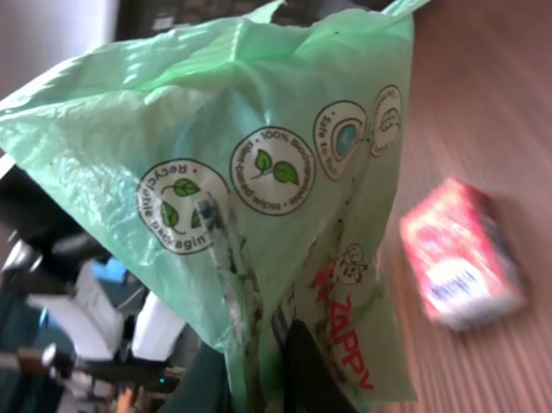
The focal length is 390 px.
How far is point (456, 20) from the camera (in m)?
0.319
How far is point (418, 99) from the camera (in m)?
0.342
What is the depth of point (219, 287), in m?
0.072
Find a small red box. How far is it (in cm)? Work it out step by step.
Position in the image: (454, 241)
Endpoints: (438, 188), (480, 321)
Size in pixels = √((480 − 438)² + (321 − 188)²) = 139 px
Real size ≈ 8.3 cm
Distance = focal length × real size / size in pixels = 390 × 8.3 / 139 = 23.3 cm
